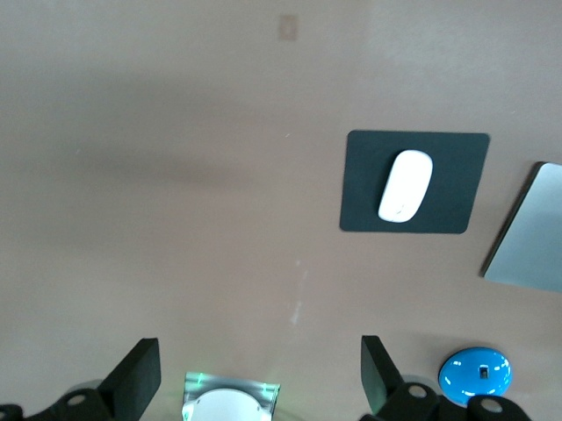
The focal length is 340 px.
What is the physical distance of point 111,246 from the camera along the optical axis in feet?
1.848

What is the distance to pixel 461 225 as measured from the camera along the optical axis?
21.39 inches

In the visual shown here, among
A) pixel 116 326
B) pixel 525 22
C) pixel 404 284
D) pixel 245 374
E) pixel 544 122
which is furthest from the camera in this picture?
pixel 245 374

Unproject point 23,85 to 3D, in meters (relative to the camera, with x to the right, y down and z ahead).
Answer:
(-0.354, -0.175, 0.459)

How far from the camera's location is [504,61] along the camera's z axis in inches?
17.44

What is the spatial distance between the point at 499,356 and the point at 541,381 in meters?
0.144

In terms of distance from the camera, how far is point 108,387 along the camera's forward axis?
0.114m

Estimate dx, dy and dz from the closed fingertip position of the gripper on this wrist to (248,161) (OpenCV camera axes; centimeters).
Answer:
(-4.1, -14.0, 33.7)

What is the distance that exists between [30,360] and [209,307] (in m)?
0.396

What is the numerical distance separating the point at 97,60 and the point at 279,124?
25.4cm

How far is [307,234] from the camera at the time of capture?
55.1cm

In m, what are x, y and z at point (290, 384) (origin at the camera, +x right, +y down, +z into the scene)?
(0.013, 0.351, 0.697)

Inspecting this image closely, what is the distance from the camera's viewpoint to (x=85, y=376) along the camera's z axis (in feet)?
2.271

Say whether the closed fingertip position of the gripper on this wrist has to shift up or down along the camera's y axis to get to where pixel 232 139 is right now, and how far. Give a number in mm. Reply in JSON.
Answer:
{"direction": "up", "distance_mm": 170}

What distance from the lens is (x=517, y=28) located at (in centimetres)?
42.7

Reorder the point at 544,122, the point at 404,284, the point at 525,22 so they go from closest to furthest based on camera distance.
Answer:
1. the point at 525,22
2. the point at 544,122
3. the point at 404,284

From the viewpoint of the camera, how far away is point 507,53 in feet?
1.442

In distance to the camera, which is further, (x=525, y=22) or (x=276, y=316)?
(x=276, y=316)

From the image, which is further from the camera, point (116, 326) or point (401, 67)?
point (116, 326)

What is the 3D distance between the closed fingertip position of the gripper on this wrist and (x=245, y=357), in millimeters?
550

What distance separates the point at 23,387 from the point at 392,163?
85.3 centimetres

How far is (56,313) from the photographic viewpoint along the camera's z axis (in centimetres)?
62.3

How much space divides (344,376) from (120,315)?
452mm

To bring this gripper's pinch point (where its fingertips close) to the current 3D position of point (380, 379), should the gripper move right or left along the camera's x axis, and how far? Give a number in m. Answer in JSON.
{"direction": "right", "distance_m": 0.044}

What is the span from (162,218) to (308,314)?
30.7 cm

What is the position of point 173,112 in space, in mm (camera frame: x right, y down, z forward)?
(-154, -142, 473)

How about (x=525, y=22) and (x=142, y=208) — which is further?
(x=142, y=208)
